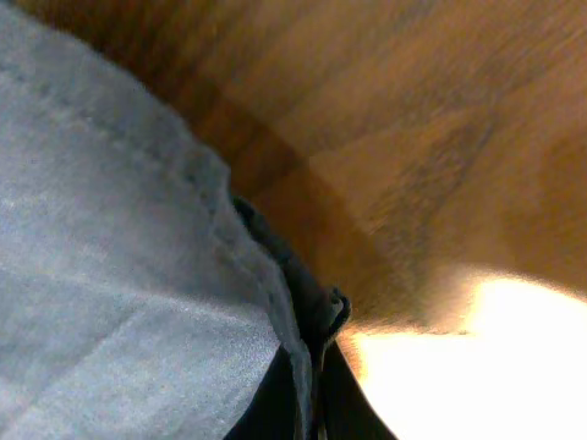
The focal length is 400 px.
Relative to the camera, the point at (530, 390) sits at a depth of 8.8 cm.
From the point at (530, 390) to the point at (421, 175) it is 5.7 cm.
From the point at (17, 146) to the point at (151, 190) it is 3.6 cm.
